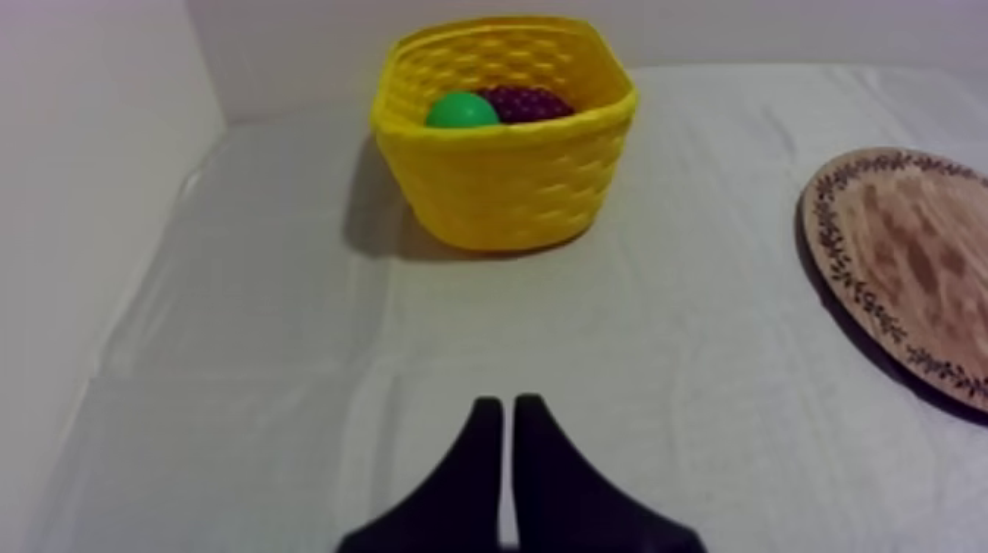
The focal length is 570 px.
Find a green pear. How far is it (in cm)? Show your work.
Location: (463, 109)
Endpoints: (430, 109), (493, 109)
Apparent span = 493 − 430 = 63 px
Real span ≈ 5.4 cm
Distance = focal length × real span ÷ apparent span = 570 × 5.4 ÷ 63 = 48.9 cm
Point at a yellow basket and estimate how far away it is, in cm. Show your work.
Location: (507, 191)
Endpoints: (374, 134), (627, 134)
Apparent span = 627 − 374 = 253 px
Real span ≈ 17.3 cm
Distance = focal length × real span ÷ apparent span = 570 × 17.3 ÷ 253 = 39.0 cm
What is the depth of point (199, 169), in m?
0.613
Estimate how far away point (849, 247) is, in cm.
38.0
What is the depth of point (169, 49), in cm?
55.2
